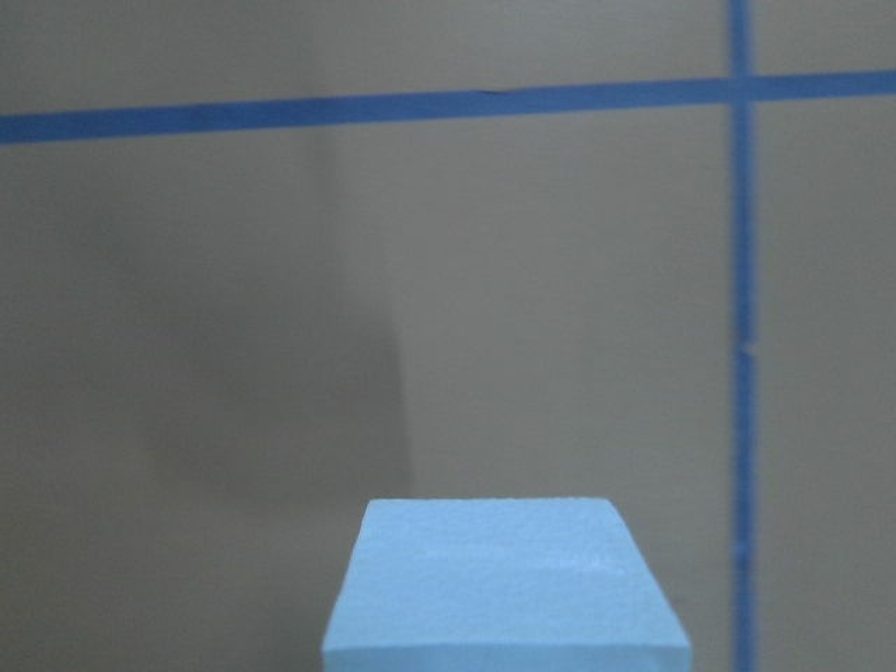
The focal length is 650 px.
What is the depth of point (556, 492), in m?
0.259
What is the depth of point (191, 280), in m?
0.237
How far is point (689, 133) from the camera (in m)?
0.254
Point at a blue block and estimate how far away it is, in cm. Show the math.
Location: (504, 588)
Endpoints: (343, 585), (660, 585)
Size in the image = 660 - 343 = 317 px
Physical size ≈ 6.8 cm
Distance from the camera = focal length · physical size / size in the image = 650 · 6.8 / 317 = 13.9 cm
